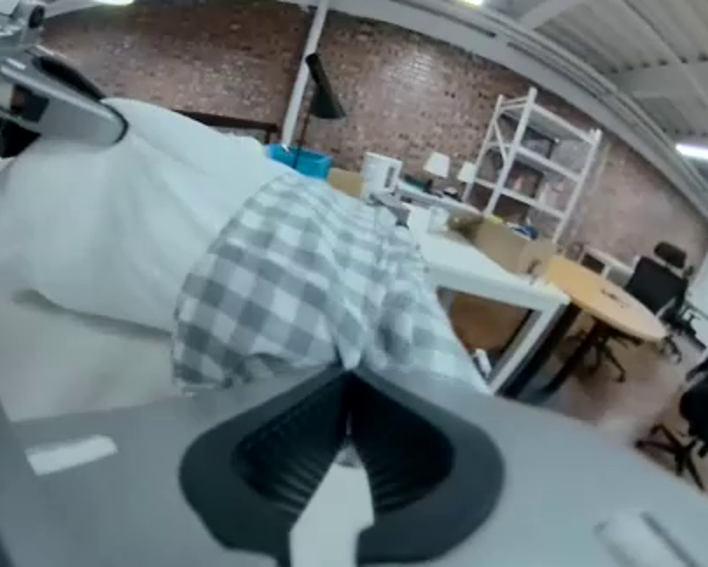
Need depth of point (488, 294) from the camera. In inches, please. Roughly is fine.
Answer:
32 in
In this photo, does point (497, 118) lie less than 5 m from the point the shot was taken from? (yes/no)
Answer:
yes
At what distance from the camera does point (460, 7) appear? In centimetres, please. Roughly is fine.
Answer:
153 cm
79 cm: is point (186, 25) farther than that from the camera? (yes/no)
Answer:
yes
